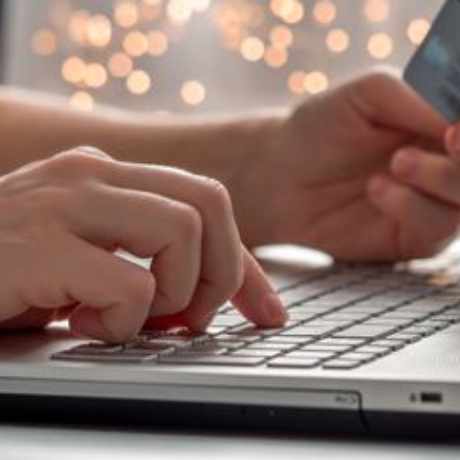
depth of the spot at pixel (246,297)
Answer in inches. Format: JSON
Answer: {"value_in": 41.1}
Range to the keyboard key seen at (211,360) in inches? Format: JSON
Answer: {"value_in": 38.1}
From the camera, how far is the laptop keyboard seen at (343,314) in inches? Format: JSON
Answer: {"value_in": 42.5}
Which has more distance from the camera: the spot at pixel (99,181) or the spot at pixel (305,168)? Format: JSON
Answer: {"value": "spot at pixel (305,168)"}
What distance is there between the laptop keyboard seen at (343,314) and the keyboard key seen at (211,360) in inches? Format: JSON
Answer: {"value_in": 4.8}
Range to the spot at pixel (447,204) in inches? Format: JSON
Answer: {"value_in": 53.9}
Using depth, how far is the spot at pixel (99,181) from the spot at pixel (246,297) in inches? Format: JSON
Answer: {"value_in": 3.0}
I'm wondering how far the spot at pixel (447,204) is from the spot at pixel (305,168). Answer in inches. Format: JSON
Answer: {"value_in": 3.2}
